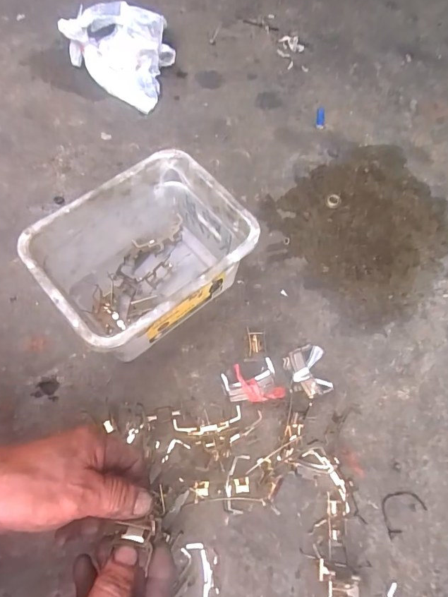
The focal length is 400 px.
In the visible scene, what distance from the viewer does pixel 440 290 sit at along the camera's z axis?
1.581 feet

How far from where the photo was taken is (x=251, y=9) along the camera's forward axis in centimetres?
68.9

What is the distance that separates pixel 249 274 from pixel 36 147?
34.1 cm

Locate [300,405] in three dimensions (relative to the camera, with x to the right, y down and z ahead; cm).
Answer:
(8.1, 11.2, 41.4)

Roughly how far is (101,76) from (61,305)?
44.8 cm

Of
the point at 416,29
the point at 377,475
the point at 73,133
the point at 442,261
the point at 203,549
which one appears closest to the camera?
the point at 203,549

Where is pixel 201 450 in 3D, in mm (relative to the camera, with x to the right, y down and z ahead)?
(-22, 148, 383)

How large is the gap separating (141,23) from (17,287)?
429 mm

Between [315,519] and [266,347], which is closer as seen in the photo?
[315,519]

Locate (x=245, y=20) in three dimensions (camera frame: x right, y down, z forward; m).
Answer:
(0.037, -0.464, 0.682)

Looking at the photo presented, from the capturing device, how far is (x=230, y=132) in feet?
1.889

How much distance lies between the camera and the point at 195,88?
622 mm

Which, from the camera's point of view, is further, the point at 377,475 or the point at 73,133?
the point at 73,133

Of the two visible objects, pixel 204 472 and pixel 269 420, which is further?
pixel 269 420

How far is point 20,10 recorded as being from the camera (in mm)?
703

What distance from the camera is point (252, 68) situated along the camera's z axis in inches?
25.37

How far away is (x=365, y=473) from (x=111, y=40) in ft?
2.201

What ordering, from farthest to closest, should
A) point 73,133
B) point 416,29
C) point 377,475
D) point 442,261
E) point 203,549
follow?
point 416,29
point 73,133
point 442,261
point 377,475
point 203,549

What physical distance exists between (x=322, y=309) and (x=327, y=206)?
0.149 metres

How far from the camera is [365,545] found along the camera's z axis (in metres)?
0.368

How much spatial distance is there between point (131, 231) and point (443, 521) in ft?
1.444

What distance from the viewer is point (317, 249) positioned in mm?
499

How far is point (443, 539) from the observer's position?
0.375 meters
